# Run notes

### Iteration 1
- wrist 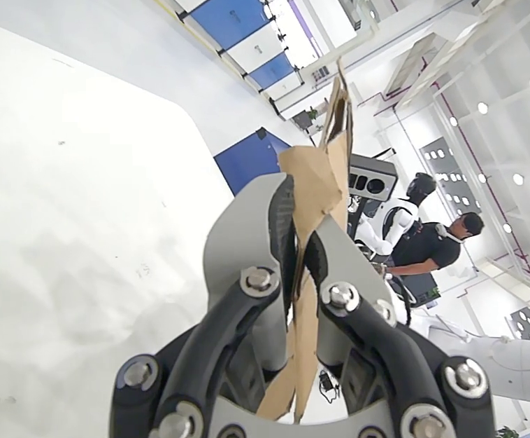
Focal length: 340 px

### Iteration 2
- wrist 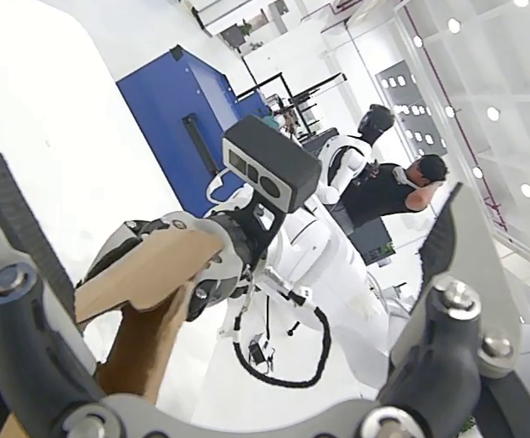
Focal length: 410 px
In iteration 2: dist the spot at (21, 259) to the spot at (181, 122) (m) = 0.74
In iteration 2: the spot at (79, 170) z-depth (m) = 0.49
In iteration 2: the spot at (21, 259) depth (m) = 0.08
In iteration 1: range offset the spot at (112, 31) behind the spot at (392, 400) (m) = 2.24
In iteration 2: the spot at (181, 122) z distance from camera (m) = 0.79
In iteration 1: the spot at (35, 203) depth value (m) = 0.32
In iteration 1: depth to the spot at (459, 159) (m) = 6.88
